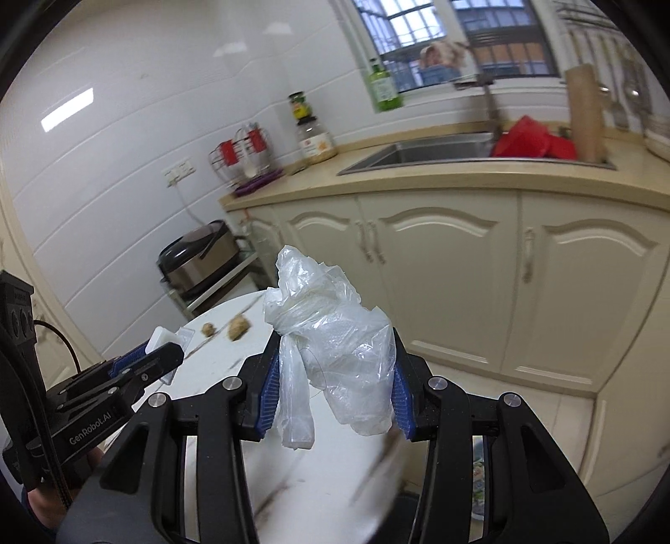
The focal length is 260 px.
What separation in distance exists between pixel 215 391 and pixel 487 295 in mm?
692

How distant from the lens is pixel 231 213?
1.210 m

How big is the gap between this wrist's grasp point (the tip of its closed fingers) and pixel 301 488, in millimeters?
178

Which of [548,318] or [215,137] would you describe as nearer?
[548,318]

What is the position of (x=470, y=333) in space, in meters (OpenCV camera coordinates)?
(0.441, 0.200, 0.720)

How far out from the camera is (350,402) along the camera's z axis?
0.322 feet

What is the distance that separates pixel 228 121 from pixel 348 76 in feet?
2.190

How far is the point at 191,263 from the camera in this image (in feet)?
2.891

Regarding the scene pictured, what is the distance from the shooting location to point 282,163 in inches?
50.52

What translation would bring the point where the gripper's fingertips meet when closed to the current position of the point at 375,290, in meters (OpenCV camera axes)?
(0.150, 0.033, 0.759)

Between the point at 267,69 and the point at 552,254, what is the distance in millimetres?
1446

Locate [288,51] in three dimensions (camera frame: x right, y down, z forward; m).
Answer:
(-0.232, -1.165, 0.999)

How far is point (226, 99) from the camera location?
1.099 m

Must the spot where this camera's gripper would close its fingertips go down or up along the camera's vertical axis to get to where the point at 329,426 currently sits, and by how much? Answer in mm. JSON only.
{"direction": "down", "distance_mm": 124}

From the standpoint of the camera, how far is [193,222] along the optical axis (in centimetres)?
112.0

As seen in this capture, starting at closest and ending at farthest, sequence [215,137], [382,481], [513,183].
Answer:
1. [382,481]
2. [513,183]
3. [215,137]

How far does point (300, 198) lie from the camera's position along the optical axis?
806 millimetres

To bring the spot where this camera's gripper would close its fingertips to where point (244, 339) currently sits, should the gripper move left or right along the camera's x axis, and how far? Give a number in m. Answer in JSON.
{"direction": "left", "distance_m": 0.148}

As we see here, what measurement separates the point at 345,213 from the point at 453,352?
2.031 feet

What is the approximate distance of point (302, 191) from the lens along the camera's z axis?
780 mm

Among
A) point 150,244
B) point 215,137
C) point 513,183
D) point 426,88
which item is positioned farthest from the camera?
point 215,137

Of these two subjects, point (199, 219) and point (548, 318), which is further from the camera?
point (199, 219)

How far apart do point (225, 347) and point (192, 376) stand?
7.9 cm

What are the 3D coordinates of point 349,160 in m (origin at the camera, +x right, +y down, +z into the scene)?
(0.069, -0.422, 0.935)

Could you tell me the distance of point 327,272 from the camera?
0.389 ft

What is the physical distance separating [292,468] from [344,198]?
647mm
